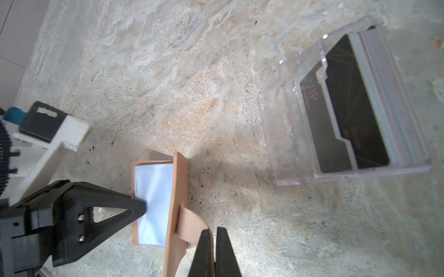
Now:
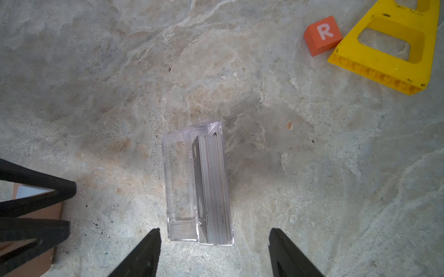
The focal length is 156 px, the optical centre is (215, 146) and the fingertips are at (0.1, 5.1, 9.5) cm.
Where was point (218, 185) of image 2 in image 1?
[392, 87]
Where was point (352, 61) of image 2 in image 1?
out of view
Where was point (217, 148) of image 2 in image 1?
[381, 43]
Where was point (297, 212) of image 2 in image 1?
out of view
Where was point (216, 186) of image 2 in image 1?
[388, 88]
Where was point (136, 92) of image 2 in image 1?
[220, 53]
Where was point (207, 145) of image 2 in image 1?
[363, 41]
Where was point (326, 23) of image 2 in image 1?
out of view
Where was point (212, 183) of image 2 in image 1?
[381, 86]
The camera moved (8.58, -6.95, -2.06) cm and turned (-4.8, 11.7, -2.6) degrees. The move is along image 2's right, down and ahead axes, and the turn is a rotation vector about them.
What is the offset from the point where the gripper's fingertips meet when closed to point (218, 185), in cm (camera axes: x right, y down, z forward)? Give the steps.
In image 1: (392, 87)
Lens distortion: small
With the camera's turn undone = (392, 87) rotated by (4.8, -11.7, 2.6) degrees = (338, 90)
Parallax in x = 338 - 218 = 120 px
Pixels from centre = 338 - 215 = 123 px
Depth = (focal length * move right - pixels from centre * move ahead) / parallax = (156 * 8.58 - 123 * (-2.06)) / 120 = (1338.48 - (-253.38)) / 120 = 1591.86 / 120 = 13.3 cm
Right of the camera ~ 0.3 cm
Down from the camera ~ 3.1 cm
From the fingertips = (right, down, depth) - fingertips = (0.3, 3.1, 13.3) - (0.1, 5.1, 9.5) = (0.2, -2.0, 3.8) cm
If I closed now, would that point be between the fingertips? no
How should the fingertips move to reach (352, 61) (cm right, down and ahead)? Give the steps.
In image 1: out of view, so can't triangulate
Estimated depth ~ 18.3 cm
Right of the camera ~ 16.1 cm
Down from the camera ~ -9.4 cm
From the fingertips = (right, down, depth) - fingertips = (16.1, -9.4, 18.3) - (0.1, 5.1, 9.5) = (16.0, -14.5, 8.8) cm
If I closed now, would that point be between the fingertips? no
